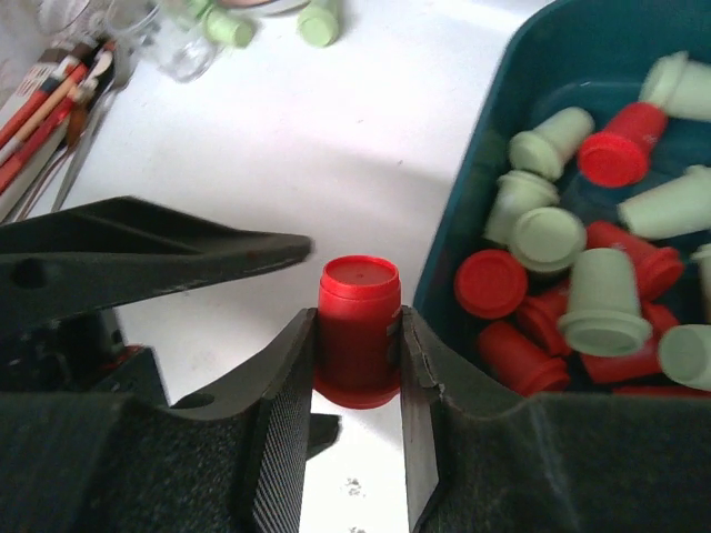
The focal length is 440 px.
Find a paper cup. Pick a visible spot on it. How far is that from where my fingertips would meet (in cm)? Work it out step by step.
Where the fingertips would meet: at (342, 322), depth ~ 14.9 cm
Paper cup: at (603, 324), depth ~ 19.1 cm
Ahead = object depth - fingertip depth = 19.1 - 14.9 = 4.2 cm
Right of the fingertips ~ 11.4 cm
Down from the fingertips ~ 0.7 cm
Total distance = sqrt(ahead**2 + right**2 + down**2) = sqrt(4.2**2 + 11.4**2 + 0.7**2) = 12.2 cm
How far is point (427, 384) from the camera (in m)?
0.083
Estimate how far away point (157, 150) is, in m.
0.442
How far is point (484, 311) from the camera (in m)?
0.231
